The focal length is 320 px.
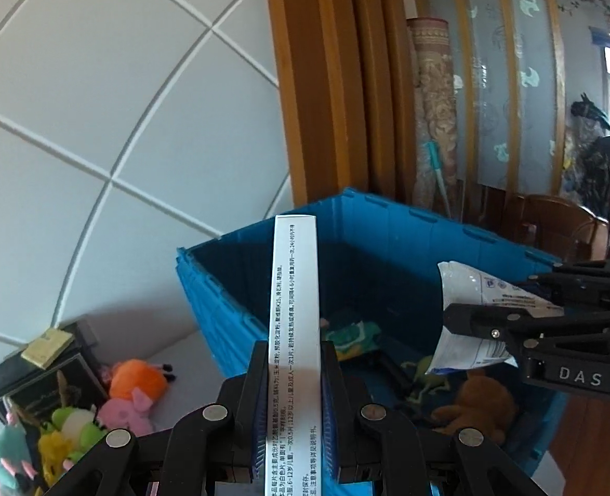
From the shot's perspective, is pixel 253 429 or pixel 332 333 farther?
pixel 332 333

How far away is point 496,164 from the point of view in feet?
4.197

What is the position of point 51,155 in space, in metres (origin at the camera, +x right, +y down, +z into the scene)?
(-0.502, -0.194, 0.472)

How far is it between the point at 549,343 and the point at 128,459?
0.153m

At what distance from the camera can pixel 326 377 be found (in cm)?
9.3

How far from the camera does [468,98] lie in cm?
119.4

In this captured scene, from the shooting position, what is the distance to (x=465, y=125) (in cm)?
126.1

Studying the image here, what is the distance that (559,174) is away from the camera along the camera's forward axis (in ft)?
3.370

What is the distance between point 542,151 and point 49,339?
1.779 meters

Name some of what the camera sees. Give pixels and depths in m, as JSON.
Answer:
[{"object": "flat white medicine box", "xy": [295, 354], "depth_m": 0.104}, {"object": "blue crate", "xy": [217, 290], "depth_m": 0.402}, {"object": "packet", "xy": [468, 352], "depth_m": 0.162}, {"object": "black box", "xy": [36, 375], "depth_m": 0.423}]

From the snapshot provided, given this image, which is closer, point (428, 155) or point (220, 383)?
point (220, 383)

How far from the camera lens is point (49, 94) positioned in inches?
16.85

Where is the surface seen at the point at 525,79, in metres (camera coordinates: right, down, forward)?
(0.932, -0.727, 0.984)

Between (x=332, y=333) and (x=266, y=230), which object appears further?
(x=332, y=333)

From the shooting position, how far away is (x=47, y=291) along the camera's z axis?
0.526 metres

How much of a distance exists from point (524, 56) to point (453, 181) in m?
0.681

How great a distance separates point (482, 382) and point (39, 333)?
2.983 feet

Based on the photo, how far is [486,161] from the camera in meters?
1.317
